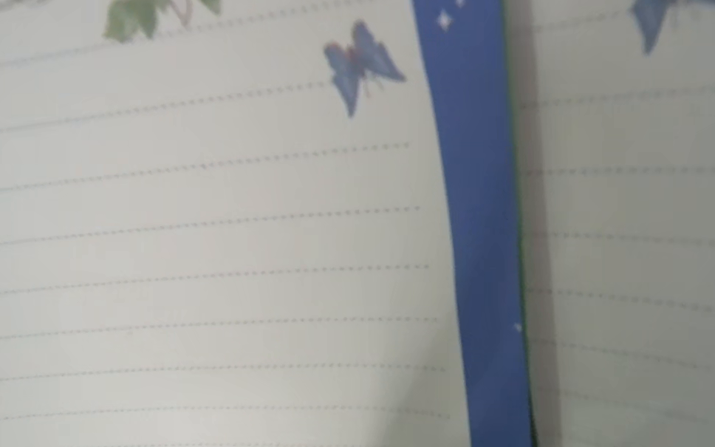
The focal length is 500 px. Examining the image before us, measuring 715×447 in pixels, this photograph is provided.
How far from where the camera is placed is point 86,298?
0.357 feet

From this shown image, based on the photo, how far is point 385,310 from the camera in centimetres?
8.9

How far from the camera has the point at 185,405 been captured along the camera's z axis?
0.111 meters

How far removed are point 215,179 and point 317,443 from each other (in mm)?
54

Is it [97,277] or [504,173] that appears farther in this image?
[97,277]

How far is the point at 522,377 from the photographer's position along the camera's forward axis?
8.1 centimetres

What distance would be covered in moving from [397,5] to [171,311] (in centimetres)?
6.8

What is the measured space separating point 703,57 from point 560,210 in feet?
0.086

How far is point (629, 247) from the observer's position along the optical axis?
0.068m

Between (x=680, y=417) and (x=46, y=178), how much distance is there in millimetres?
116

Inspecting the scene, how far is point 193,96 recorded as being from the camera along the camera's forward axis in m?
0.088

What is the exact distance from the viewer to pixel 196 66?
0.086 meters

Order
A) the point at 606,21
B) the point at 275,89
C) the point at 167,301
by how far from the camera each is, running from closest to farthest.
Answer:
the point at 606,21
the point at 275,89
the point at 167,301

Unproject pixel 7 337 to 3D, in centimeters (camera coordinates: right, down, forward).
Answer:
(-7.1, 2.3, 11.8)

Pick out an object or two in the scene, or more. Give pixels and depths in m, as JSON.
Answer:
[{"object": "paper", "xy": [97, 292], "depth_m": 0.107}]

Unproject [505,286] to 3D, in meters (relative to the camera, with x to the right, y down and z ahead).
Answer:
(0.024, 0.010, 0.078)

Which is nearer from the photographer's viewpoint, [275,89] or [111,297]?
[275,89]

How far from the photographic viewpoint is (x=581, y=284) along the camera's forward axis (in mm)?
72
